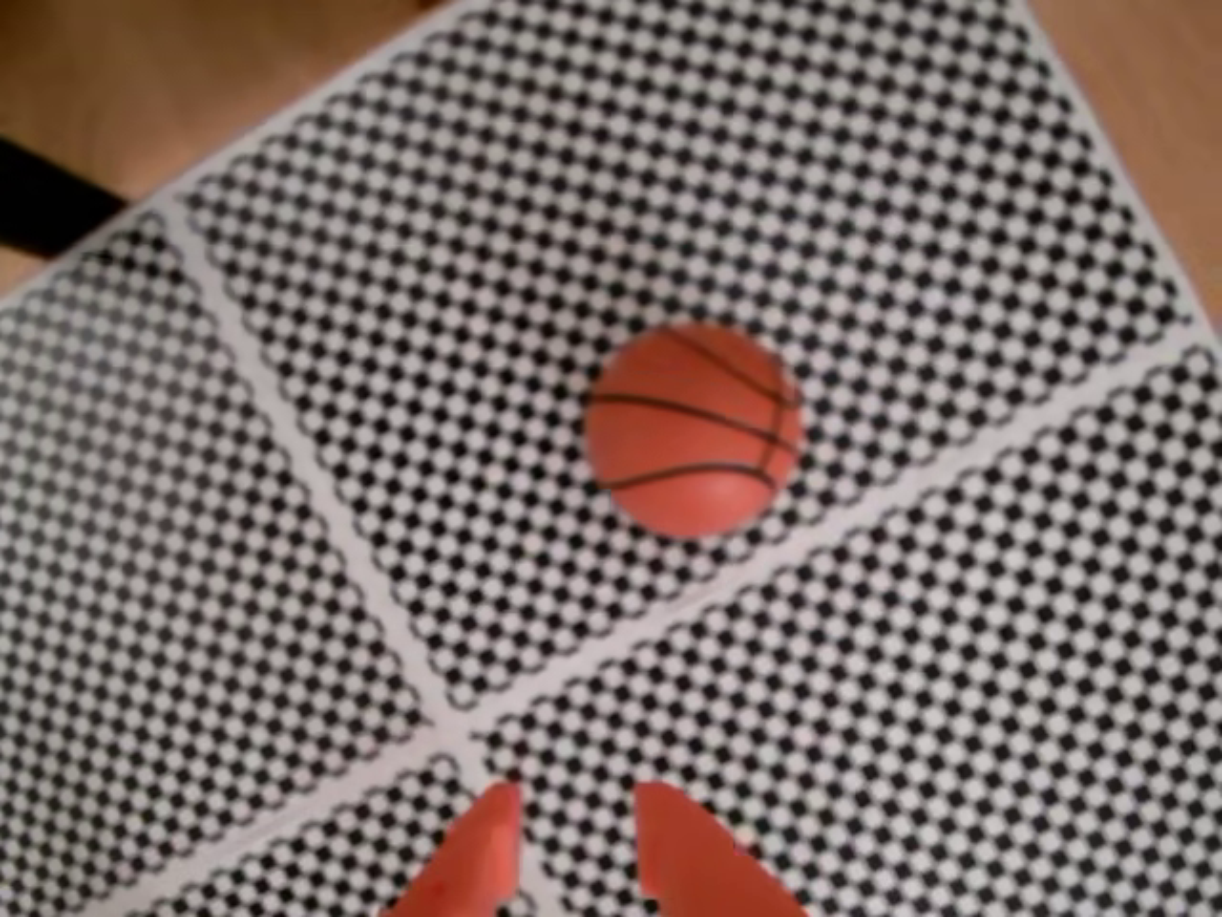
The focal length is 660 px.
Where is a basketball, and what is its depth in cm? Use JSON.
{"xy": [690, 428], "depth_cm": 16.9}
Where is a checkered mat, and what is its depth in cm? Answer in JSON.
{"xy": [917, 652], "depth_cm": 22.9}
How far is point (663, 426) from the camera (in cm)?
17.2
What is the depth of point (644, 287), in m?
0.229
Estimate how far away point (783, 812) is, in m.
0.234
